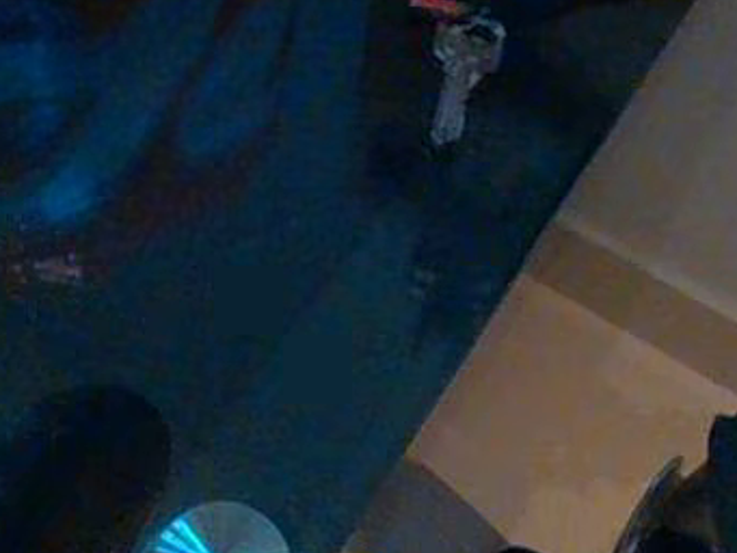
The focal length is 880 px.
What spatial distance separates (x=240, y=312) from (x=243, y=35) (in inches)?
3.52

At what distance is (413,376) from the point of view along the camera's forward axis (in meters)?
0.221

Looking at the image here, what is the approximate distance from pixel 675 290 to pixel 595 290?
0.083m

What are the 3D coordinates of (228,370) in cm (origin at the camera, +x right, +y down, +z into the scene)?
(-3.5, 2.4, 21.8)

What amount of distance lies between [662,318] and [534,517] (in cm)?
24.6

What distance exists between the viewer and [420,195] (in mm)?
243

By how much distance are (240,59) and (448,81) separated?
0.061 m

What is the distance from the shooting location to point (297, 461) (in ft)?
0.680

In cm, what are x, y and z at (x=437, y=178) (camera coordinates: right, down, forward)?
(1.9, -2.6, 24.6)

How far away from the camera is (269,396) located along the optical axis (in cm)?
21.5

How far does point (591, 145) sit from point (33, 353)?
16.1 cm

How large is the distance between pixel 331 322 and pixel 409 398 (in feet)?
0.092

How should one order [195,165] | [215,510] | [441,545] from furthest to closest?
[441,545] → [195,165] → [215,510]

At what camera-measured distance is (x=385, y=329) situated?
227 mm

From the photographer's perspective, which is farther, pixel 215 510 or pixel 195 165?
pixel 195 165

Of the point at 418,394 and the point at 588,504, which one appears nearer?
the point at 418,394

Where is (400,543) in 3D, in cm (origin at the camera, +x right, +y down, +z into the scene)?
(2.8, 23.2, 74.5)

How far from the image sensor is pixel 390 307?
0.752 feet

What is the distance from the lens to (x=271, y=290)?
22.9cm

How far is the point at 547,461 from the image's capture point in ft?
2.609

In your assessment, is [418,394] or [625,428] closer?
[418,394]

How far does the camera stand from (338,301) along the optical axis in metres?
0.229

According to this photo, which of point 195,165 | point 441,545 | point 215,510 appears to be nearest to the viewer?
point 215,510
